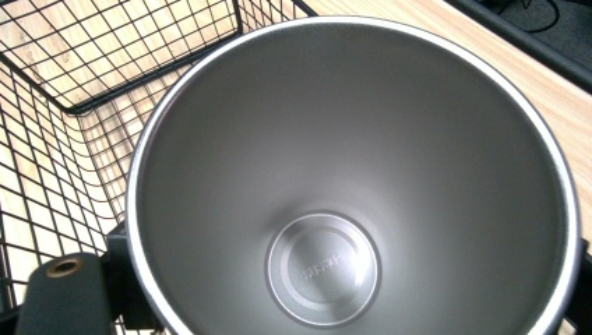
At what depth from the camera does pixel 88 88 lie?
229 mm

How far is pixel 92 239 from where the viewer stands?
0.547 ft

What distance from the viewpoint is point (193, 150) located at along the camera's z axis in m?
0.074

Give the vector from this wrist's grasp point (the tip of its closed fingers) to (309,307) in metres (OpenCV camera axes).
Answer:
(-0.003, 0.048, 0.006)

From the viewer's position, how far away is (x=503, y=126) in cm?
6.4

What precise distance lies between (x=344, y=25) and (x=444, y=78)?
0.086 feet

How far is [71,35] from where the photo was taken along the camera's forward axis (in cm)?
26.0

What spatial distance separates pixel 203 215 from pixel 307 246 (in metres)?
0.056

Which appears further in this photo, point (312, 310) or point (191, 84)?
point (312, 310)

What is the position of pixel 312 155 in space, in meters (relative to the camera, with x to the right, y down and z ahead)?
(0.006, -0.004, 0.105)

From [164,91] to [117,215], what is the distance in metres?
0.097

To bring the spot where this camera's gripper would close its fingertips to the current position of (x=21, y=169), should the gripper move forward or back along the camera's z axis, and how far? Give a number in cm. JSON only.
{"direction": "forward", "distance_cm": 8.4}

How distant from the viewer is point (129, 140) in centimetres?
20.4

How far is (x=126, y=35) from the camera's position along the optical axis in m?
0.258

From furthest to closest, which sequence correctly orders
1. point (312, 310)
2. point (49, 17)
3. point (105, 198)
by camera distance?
point (49, 17) → point (105, 198) → point (312, 310)

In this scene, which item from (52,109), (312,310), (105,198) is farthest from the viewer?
(52,109)

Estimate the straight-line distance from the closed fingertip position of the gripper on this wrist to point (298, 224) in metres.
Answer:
0.023

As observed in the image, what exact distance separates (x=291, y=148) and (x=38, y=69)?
0.259m

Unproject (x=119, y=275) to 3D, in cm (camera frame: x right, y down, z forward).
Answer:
(-3.8, 2.3, 6.4)

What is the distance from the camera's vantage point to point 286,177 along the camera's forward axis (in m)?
0.108

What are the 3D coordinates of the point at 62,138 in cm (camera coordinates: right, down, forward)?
(-16.1, -2.0, 20.8)

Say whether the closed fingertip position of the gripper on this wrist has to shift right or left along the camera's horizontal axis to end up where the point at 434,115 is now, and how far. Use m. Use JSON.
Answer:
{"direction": "right", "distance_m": 0.027}

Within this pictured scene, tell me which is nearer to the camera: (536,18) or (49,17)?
(49,17)

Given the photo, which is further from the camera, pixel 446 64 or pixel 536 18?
pixel 536 18

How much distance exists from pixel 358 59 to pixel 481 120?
0.105 feet

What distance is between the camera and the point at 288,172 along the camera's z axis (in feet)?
0.349
